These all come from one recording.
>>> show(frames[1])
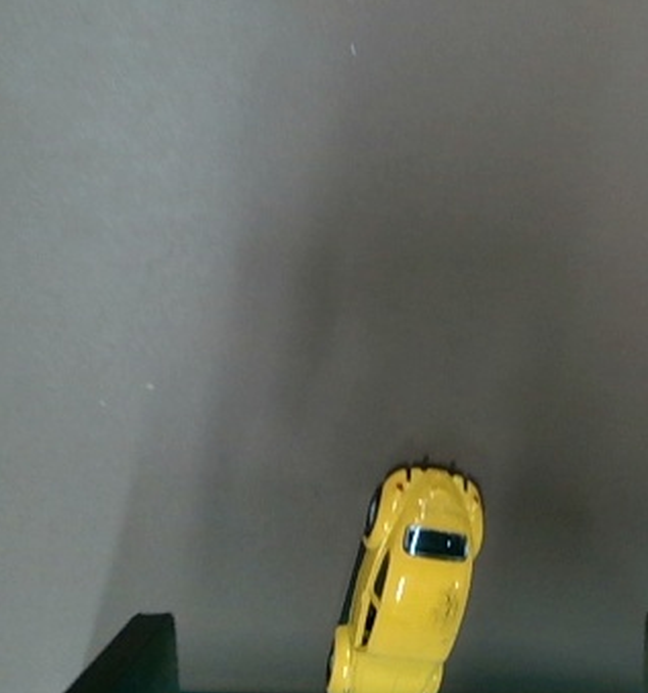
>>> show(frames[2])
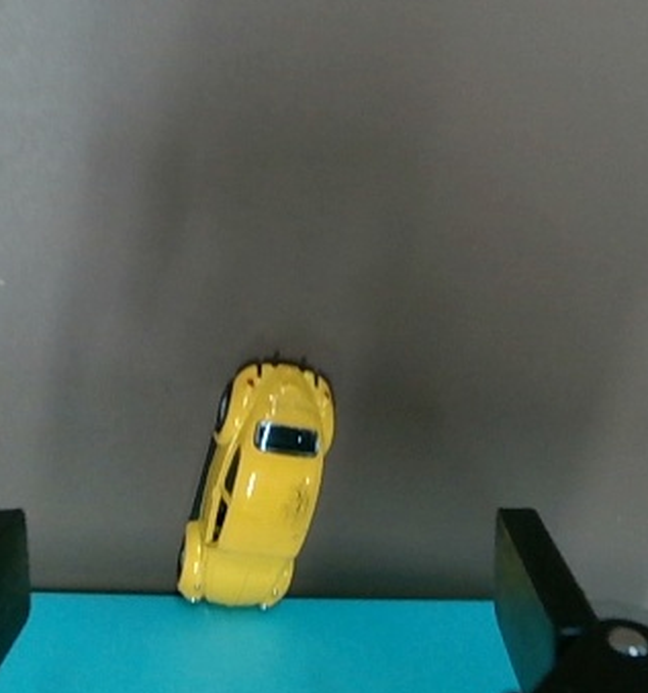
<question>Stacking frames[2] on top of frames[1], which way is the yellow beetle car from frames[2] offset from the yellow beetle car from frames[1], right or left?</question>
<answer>Left.</answer>
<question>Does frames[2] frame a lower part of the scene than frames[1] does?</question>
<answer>Yes.</answer>
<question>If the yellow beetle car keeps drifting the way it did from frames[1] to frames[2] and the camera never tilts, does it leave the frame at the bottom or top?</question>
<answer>Top.</answer>
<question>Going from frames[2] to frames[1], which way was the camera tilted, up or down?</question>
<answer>Up.</answer>
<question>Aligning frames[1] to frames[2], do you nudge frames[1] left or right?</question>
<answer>Left.</answer>
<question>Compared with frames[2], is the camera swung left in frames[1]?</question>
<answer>Yes.</answer>
